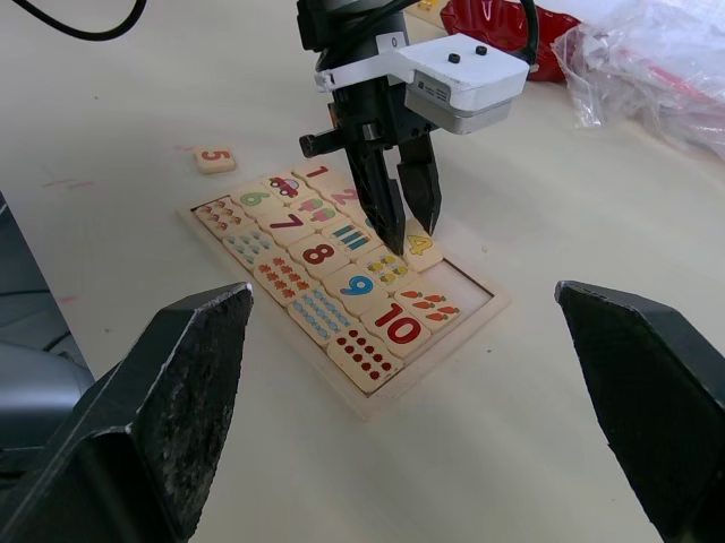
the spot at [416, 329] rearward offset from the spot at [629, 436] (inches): 7.2
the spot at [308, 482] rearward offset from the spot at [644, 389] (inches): 4.9
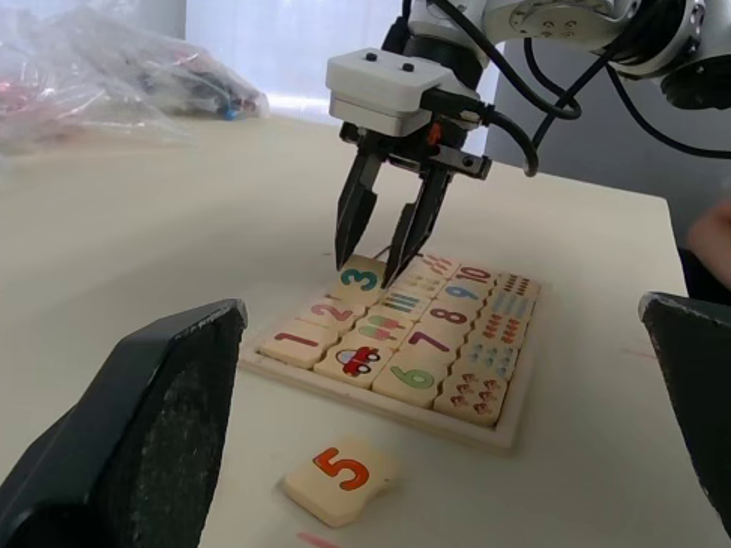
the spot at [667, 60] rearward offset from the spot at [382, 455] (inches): 5.4
